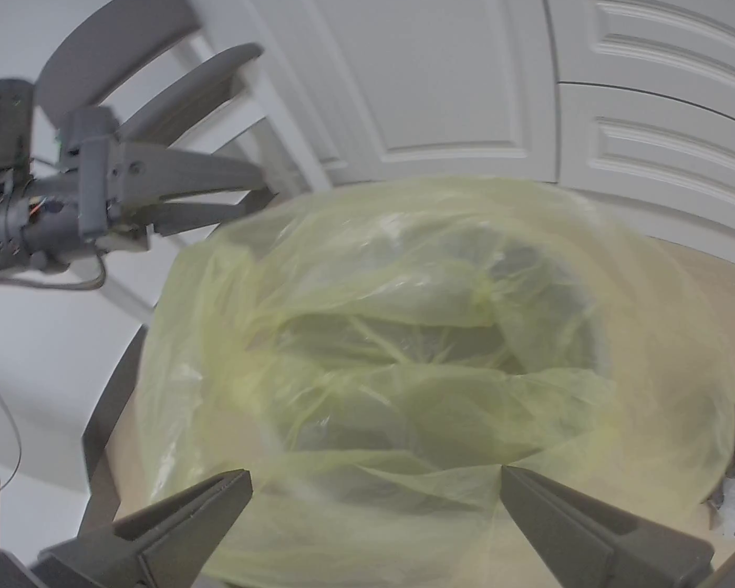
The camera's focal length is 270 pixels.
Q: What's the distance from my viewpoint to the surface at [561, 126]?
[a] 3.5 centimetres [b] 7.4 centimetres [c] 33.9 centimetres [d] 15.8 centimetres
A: c
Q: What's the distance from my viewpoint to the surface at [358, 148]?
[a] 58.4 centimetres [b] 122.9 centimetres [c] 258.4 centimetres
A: a
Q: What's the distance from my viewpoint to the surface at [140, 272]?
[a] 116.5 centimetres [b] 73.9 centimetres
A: b
